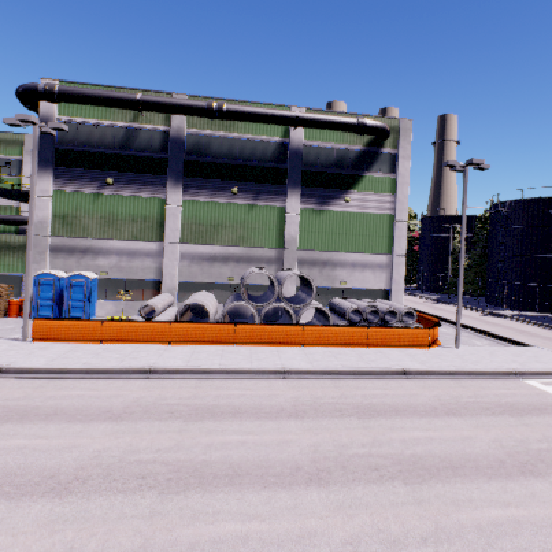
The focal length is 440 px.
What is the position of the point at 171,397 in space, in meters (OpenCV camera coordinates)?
(-3.24, 3.84, 14.63)

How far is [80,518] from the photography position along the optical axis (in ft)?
26.8

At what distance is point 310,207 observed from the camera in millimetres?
30839

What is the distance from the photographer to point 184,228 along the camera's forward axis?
30293 millimetres

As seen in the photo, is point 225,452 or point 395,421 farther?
point 395,421

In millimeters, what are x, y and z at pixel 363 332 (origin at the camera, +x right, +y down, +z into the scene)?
(4537, 2789, 22061)

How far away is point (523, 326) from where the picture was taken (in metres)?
33.9

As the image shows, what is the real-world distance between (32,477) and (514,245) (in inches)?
1925

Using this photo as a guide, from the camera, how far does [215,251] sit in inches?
1202

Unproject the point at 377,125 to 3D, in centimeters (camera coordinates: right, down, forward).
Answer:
(708, -1047, 2922)

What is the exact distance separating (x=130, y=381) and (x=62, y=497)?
24.9 feet

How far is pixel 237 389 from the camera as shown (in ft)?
51.3

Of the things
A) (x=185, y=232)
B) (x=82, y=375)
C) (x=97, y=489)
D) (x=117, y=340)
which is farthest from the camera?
(x=185, y=232)

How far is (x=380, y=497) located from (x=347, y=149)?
85.9 feet

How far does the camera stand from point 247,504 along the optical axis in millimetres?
8569

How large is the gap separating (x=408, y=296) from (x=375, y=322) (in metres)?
36.3

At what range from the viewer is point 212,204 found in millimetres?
30351

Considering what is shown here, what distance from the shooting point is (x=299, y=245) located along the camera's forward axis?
30925mm

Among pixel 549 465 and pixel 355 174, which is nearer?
pixel 549 465

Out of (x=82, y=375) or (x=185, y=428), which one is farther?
(x=82, y=375)

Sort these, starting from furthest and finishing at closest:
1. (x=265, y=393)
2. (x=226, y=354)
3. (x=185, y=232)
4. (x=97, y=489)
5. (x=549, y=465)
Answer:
(x=185, y=232) > (x=226, y=354) > (x=265, y=393) > (x=549, y=465) > (x=97, y=489)

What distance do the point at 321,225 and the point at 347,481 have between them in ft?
75.6

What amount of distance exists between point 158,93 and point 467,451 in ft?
92.3
